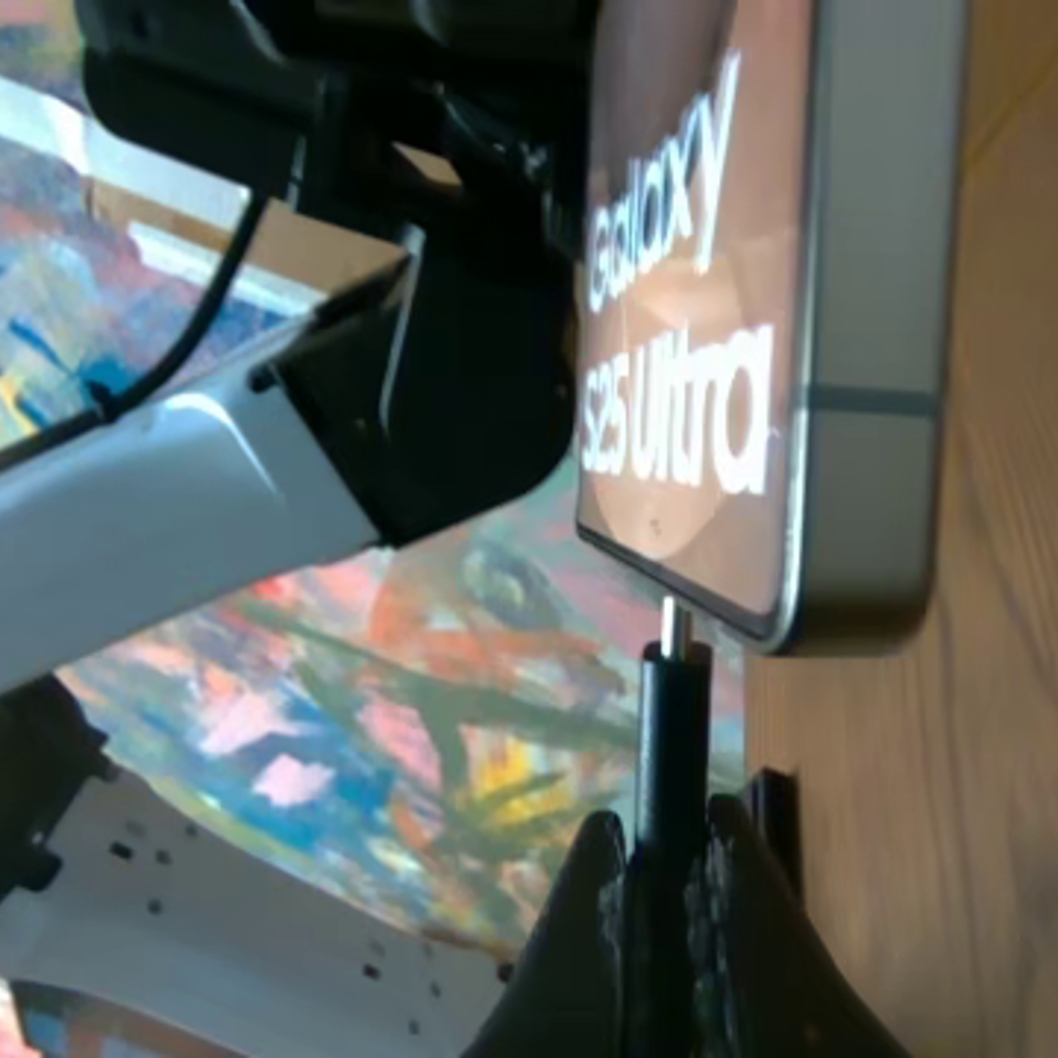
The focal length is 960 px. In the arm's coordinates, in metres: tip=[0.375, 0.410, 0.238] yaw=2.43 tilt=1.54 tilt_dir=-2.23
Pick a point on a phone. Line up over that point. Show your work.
Phone: at (777, 104)
Spot straight below the gripper: right of the image
Error right in the image ≈ 0.066 m, ignoring height (the point only appears left of the landing spot because of the viewpoint)
Error up in the image ≈ -0.008 m
Image right, in the arm's axes = (cos(yaw), sin(yaw)) = (cos(2.43), sin(2.43)) = (-0.757, 0.653)
Image up, in the arm's axes = (-sin(yaw), cos(yaw)) = (-0.653, -0.757)
Move = error right × image right + error up × image up = 0.066 × (-0.757, 0.653) + (-0.008) × (-0.653, -0.757) = (-0.045, 0.049) m
Goal = tip + move = (0.375, 0.410) + (-0.045, 0.049) = (0.330, 0.459) m
Distance to move = √((-0.045)² + 0.049²) = 0.067 m
Lined up before the move (within 0.02 m)? 0.067 ≥ 0.02, so no
